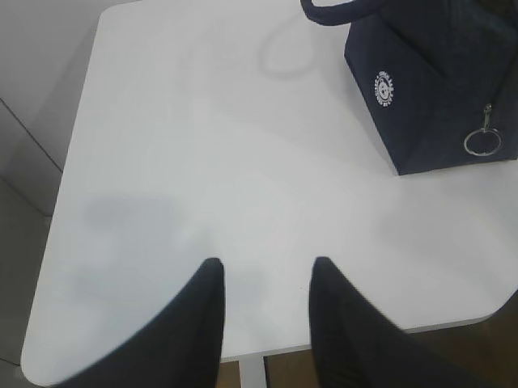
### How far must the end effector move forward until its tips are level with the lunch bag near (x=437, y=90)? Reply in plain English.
The remaining forward travel before the fingers are even with the lunch bag near (x=437, y=90) is 21.1 centimeters.

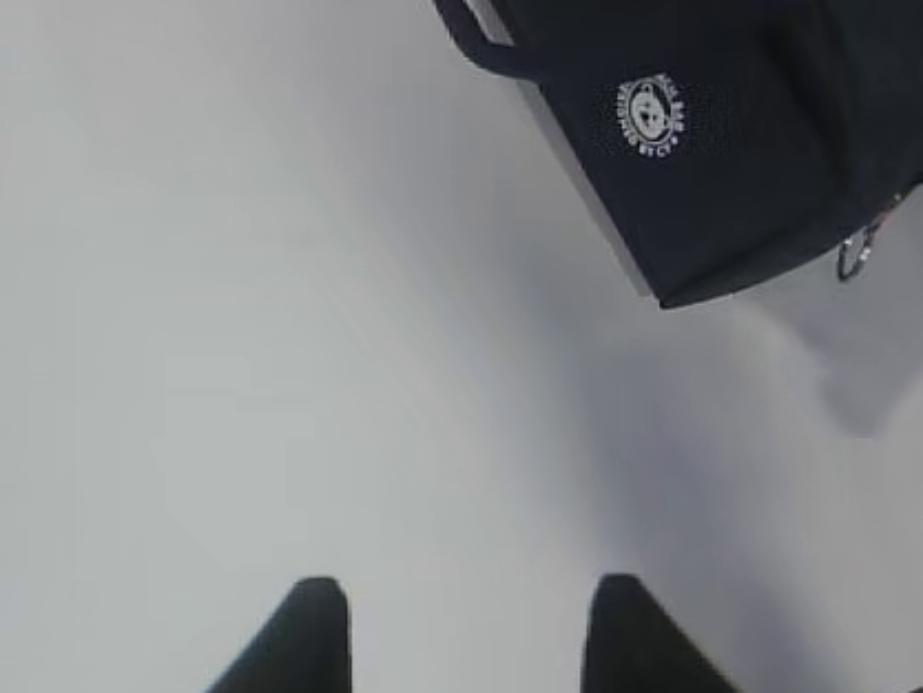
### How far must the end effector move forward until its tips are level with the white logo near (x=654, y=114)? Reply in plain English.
The remaining forward travel before the fingers are even with the white logo near (x=654, y=114) is 32.9 centimeters.

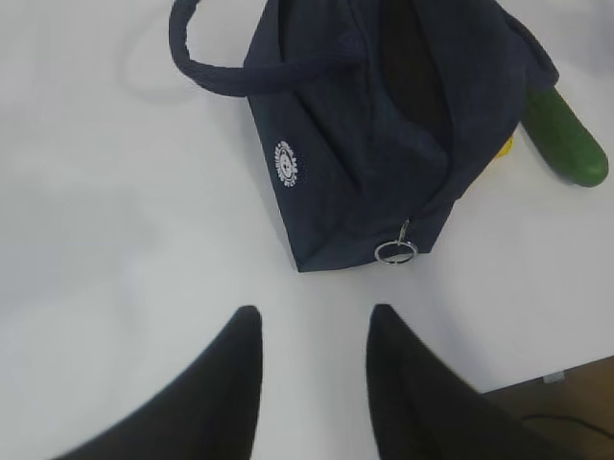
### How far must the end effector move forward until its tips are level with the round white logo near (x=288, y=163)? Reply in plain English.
The remaining forward travel before the fingers are even with the round white logo near (x=288, y=163) is 21.1 centimeters.

